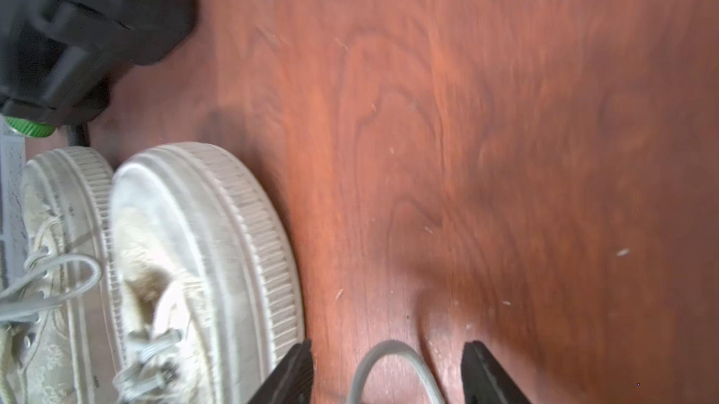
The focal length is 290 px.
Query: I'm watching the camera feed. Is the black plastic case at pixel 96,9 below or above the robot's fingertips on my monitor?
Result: above
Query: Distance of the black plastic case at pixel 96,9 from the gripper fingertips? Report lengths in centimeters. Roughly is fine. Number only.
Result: 22
